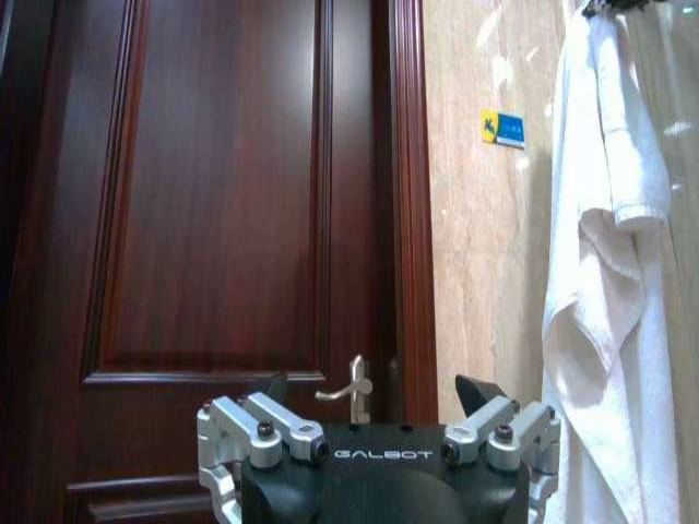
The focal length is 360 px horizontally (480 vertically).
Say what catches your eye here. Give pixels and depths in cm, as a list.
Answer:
- towel (606, 329): 61.5 cm

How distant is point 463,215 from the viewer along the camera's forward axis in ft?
2.543

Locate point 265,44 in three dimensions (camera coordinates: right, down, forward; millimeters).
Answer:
(-211, -380, 812)

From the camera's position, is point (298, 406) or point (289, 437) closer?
point (289, 437)

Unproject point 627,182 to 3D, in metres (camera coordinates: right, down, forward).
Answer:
(0.463, -0.106, 0.613)

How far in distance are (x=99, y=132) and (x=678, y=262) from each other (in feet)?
4.337

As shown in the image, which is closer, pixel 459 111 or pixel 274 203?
pixel 274 203

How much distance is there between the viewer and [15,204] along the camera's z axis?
0.598m

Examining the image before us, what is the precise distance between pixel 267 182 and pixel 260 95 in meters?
0.155

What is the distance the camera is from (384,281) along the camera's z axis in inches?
29.72

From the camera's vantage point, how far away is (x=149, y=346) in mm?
634

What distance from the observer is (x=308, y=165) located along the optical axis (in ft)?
2.596

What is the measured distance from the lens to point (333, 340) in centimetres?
73.9

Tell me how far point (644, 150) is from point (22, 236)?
42.73 inches

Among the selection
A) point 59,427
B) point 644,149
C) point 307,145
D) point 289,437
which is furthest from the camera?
point 307,145

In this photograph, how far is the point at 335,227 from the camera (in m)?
0.783

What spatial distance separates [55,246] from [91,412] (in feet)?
0.744

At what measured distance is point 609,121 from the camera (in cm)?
66.3
